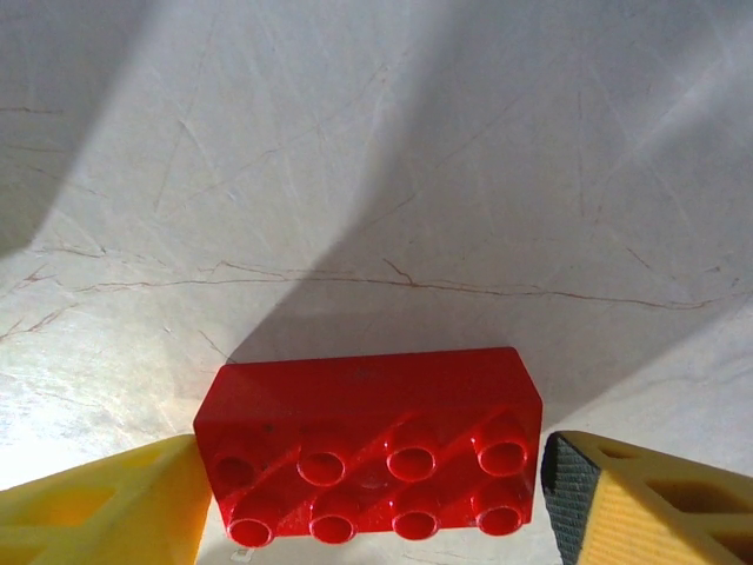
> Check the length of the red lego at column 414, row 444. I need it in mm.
roughly 62 mm
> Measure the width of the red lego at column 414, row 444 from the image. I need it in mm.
roughly 34 mm
